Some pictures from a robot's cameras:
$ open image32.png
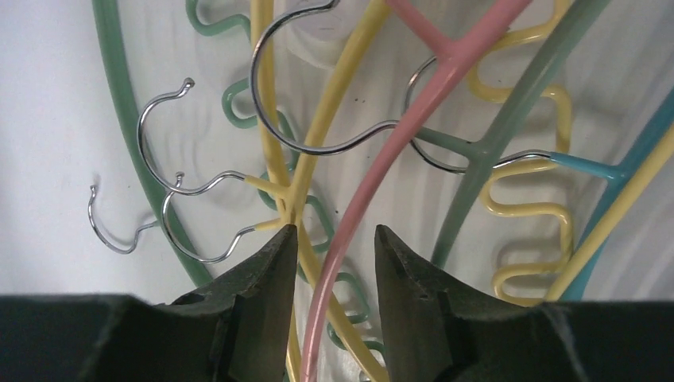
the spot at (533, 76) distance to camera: 103 millimeters
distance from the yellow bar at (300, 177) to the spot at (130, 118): 141 millimeters
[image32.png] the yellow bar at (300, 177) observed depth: 146 millimeters
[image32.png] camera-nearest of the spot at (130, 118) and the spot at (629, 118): the spot at (629, 118)
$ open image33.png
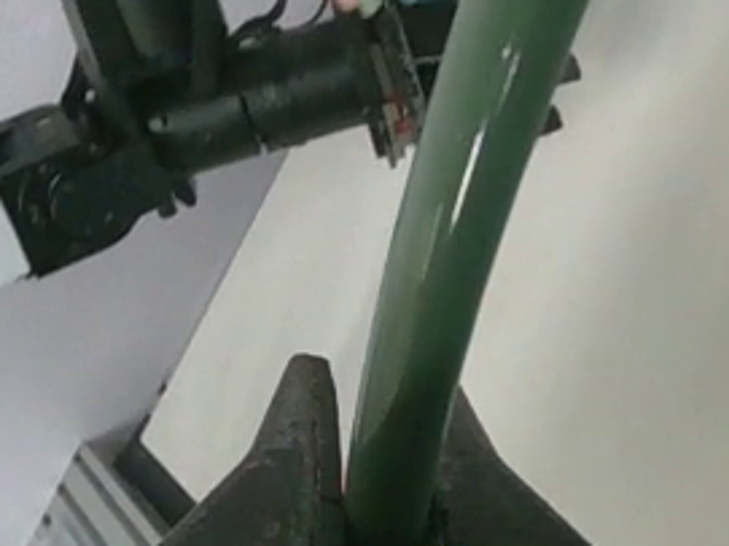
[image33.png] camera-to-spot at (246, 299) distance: 920 millimeters
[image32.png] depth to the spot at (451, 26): 130 millimeters
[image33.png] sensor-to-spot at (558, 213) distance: 699 millimeters
